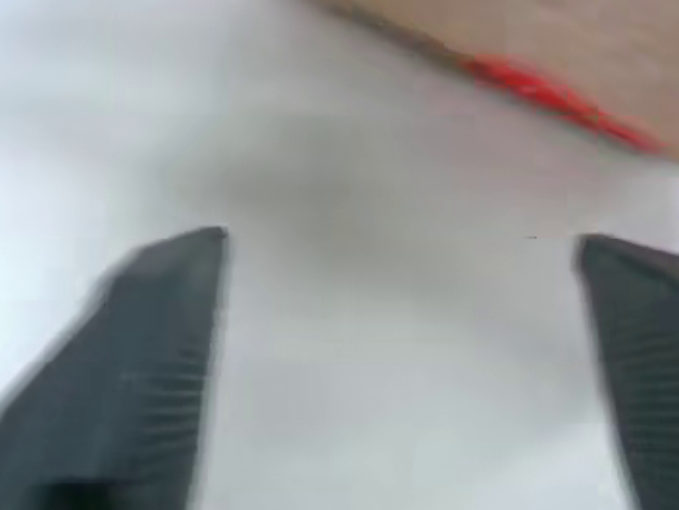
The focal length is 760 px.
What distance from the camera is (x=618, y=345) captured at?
9.3 cm

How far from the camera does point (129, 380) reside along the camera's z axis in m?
0.068

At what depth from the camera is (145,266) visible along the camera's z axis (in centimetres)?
8.3

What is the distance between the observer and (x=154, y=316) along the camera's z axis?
0.075m
